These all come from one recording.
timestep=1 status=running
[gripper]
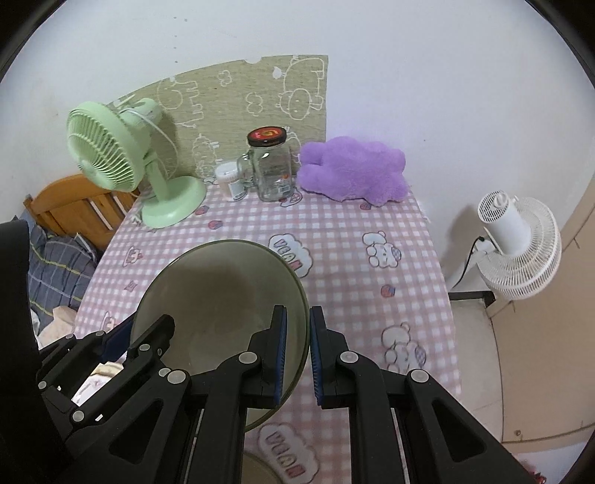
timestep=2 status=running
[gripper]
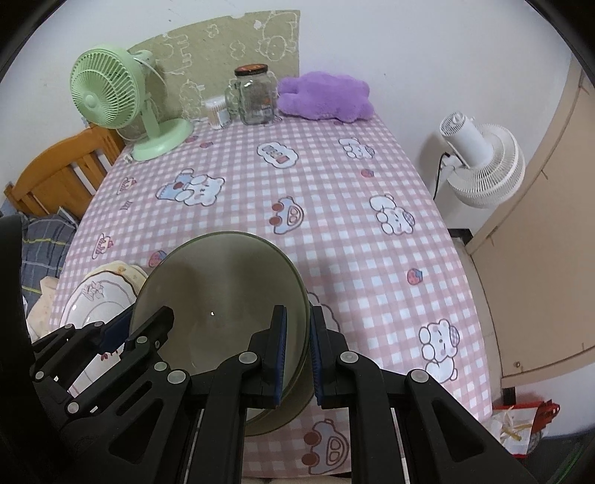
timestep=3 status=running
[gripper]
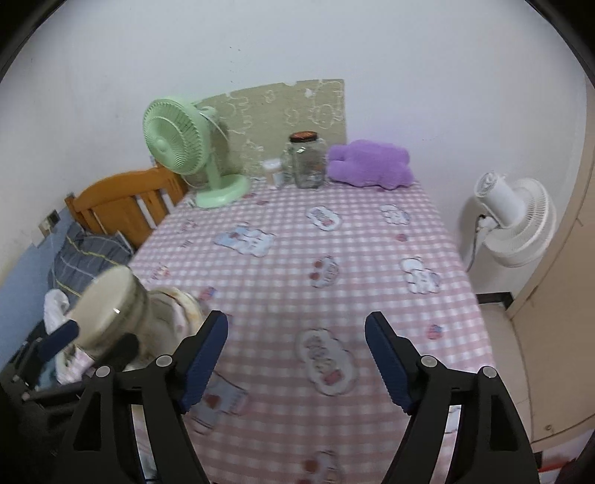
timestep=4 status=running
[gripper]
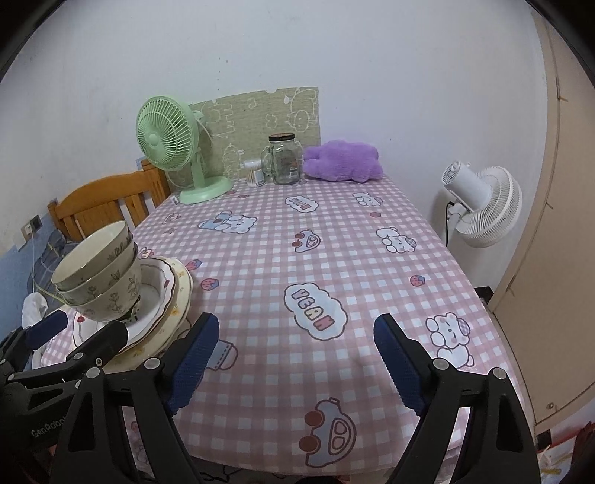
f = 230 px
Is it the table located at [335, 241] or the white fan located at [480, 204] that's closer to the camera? table
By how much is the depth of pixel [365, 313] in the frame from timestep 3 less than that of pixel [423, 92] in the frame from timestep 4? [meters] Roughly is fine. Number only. 0.21
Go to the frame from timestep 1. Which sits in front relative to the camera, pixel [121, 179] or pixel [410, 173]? pixel [121, 179]
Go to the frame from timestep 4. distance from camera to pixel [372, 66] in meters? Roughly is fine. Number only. 0.48
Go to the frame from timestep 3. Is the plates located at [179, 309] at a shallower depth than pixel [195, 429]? nope
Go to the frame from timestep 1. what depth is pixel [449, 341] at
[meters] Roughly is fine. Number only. 0.27
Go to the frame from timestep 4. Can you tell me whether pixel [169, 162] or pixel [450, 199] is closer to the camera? pixel [169, 162]
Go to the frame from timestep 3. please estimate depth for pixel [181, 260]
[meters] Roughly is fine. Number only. 0.43
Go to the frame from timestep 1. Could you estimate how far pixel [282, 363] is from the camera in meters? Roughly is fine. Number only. 0.09
